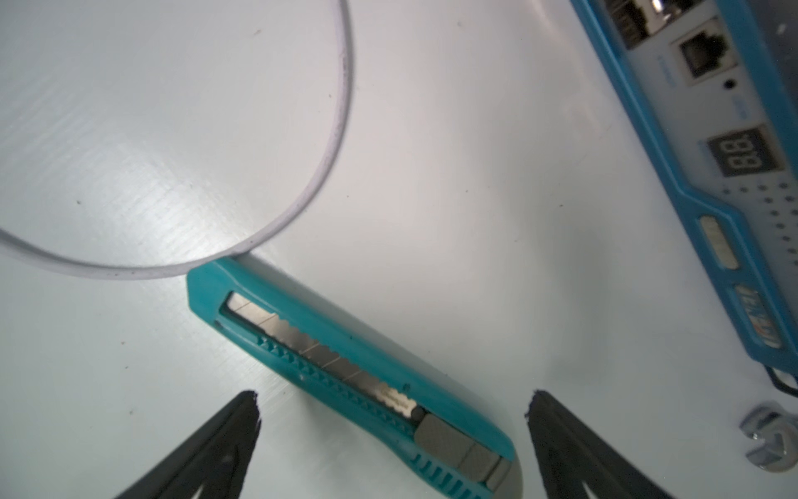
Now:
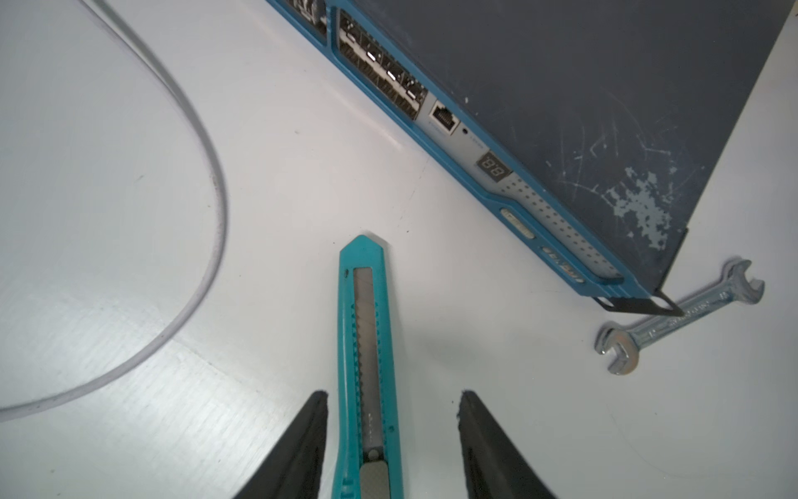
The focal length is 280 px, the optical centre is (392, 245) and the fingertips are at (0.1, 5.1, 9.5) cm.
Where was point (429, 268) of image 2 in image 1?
[556, 263]
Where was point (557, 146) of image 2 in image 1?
out of view
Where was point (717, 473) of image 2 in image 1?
out of view
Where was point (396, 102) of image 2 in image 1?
[614, 15]
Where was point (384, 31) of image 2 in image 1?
out of view
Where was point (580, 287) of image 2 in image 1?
[765, 352]
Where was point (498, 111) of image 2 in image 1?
out of view
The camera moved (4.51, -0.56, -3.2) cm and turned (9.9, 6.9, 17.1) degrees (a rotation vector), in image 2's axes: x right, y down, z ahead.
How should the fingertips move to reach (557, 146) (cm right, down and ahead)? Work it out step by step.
In image 1: out of view, so can't triangulate
Estimated depth ≈ 14.1 cm
Right of the camera ≈ 8.3 cm
Down from the camera ≈ -4.6 cm
Offset = (right, down, depth) − fingertips = (8.3, -4.6, 14.1) − (0.1, 5.1, 9.5) = (8.2, -9.7, 4.6) cm
Between the fingers? no
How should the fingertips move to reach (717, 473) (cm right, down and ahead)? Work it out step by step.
In image 1: out of view, so can't triangulate
Estimated depth ≈ 18.2 cm
Right of the camera ≈ 21.2 cm
Down from the camera ≈ 13.8 cm
Offset = (right, down, depth) − fingertips = (21.2, 13.8, 18.2) − (0.1, 5.1, 9.5) = (21.1, 8.7, 8.7) cm
Between the fingers? no
